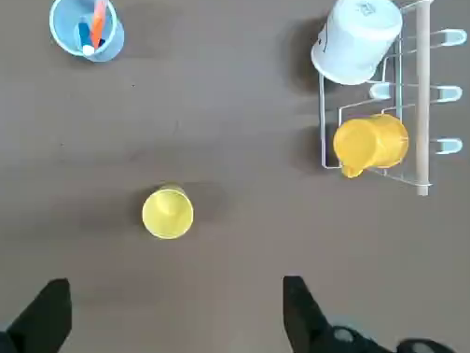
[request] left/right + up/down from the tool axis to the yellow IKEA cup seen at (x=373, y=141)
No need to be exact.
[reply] 23 cm to the right, 3 cm up
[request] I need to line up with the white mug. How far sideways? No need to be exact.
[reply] 21 cm to the right
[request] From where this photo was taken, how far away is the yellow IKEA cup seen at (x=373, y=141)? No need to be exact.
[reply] 45 cm
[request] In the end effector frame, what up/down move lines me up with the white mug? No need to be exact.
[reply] 18 cm up
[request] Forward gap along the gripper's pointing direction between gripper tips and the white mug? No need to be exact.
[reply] 30 cm
